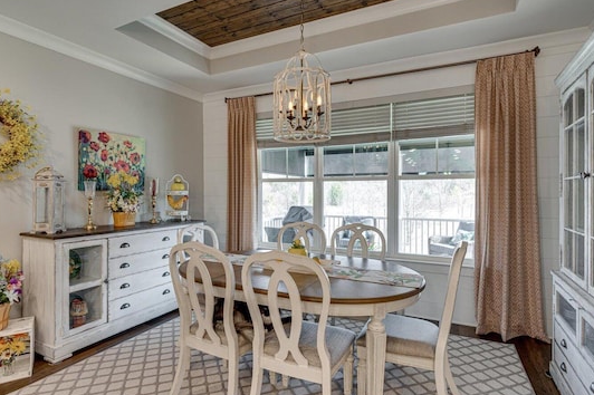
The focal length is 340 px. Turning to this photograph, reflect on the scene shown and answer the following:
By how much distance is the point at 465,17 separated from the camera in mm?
2876

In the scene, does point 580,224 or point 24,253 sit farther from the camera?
point 24,253

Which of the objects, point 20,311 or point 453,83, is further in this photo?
point 453,83

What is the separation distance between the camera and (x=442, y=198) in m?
3.73

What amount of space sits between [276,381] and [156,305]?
5.76 ft

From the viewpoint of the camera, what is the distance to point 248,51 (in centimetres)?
378

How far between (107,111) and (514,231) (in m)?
4.20

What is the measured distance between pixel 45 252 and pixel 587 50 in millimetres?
3953

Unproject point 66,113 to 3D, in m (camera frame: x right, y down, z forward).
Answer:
(-2.21, -0.81, 3.13)

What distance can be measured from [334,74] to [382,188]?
1442 mm

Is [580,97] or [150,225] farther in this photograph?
[150,225]

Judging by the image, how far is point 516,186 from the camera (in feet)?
10.6

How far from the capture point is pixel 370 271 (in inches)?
97.5

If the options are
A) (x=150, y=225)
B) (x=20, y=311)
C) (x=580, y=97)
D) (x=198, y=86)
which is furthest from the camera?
(x=198, y=86)

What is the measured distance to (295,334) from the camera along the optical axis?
6.02 feet

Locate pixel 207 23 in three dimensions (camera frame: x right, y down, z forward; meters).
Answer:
(-0.91, -1.75, 3.36)

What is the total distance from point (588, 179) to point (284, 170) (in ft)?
10.2

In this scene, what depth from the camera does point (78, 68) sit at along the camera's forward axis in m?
3.24

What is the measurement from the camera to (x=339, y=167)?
418 centimetres

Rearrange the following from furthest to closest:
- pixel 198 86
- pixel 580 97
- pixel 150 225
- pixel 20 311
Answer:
pixel 198 86 → pixel 150 225 → pixel 20 311 → pixel 580 97

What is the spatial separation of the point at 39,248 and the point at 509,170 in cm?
415

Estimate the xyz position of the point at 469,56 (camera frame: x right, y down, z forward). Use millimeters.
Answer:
(1684, -1389, 3435)

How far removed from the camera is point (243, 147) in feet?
14.7
